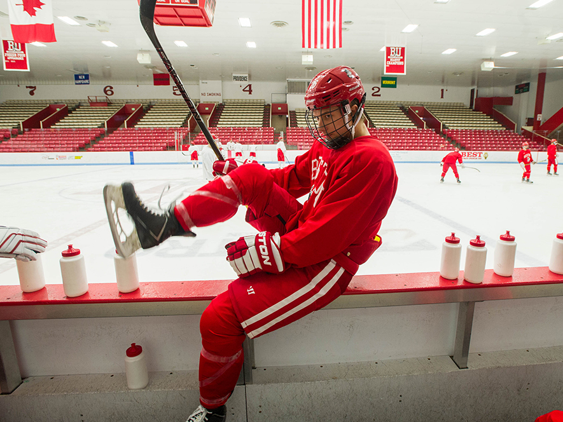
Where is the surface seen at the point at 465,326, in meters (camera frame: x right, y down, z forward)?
(0.84, 0.53, 1.51)

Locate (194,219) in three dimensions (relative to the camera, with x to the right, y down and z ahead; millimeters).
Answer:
(-305, 30, 1190)

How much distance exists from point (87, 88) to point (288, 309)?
83.6 ft

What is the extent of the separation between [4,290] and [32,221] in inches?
112

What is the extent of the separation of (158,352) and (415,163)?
49.8 feet

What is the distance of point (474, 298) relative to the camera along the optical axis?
57.7 inches

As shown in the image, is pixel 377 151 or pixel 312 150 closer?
pixel 377 151

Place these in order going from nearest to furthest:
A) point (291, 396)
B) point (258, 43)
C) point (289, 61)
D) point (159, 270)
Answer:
1. point (291, 396)
2. point (159, 270)
3. point (258, 43)
4. point (289, 61)

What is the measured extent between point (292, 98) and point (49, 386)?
21.2 meters

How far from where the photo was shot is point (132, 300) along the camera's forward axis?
1.36 meters

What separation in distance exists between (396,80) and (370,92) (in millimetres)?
2333

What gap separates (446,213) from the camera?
417 cm

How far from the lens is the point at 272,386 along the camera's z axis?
1.51 metres

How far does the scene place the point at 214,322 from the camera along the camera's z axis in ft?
3.71

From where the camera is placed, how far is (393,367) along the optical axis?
1.58 metres

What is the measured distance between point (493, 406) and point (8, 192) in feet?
24.8

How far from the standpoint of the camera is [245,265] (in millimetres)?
1122

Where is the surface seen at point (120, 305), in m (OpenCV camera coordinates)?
(-0.65, 0.38, 1.38)

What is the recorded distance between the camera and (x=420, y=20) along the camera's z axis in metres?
10.1

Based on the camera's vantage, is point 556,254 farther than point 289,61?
No

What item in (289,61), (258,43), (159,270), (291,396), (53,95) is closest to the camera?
(291,396)

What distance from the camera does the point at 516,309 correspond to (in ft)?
5.27

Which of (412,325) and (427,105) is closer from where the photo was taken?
(412,325)
